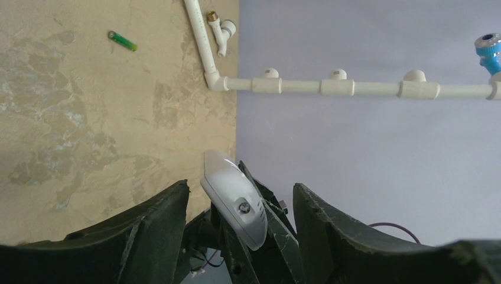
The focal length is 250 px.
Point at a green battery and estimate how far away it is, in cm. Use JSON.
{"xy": [113, 35], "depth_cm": 33.2}
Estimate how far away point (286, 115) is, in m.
0.824
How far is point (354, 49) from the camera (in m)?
0.742
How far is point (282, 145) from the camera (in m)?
0.841
